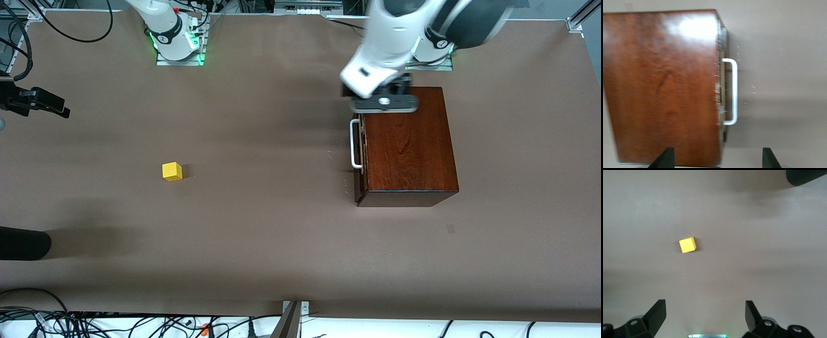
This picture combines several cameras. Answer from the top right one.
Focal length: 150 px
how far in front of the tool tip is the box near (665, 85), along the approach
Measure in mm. 160 millimeters.
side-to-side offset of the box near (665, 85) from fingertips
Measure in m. Left: 0.124 meters.
